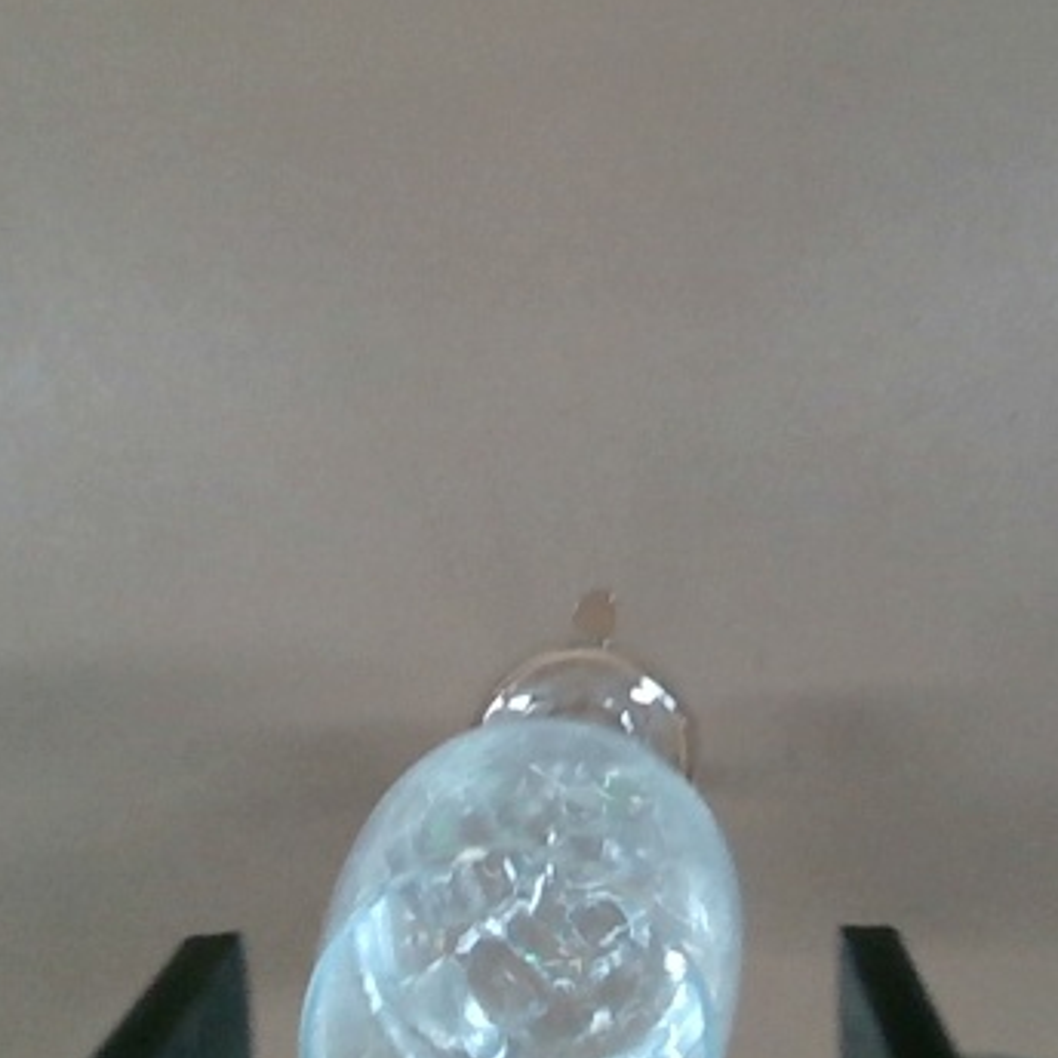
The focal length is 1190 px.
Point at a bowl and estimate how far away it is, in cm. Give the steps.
Location: (527, 1025)
Opposite edges: (343, 872), (739, 971)
Apparent size = sqrt((739 - 343)**2 + (971 - 872)**2) = 408 px
Physical size ~ 6.8 cm
Depth = focal length * physical size / apparent size = 1190 * 6.8 / 408 = 19.8 cm
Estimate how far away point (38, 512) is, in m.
0.372
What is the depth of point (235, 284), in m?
0.368
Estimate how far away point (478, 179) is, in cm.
36.5
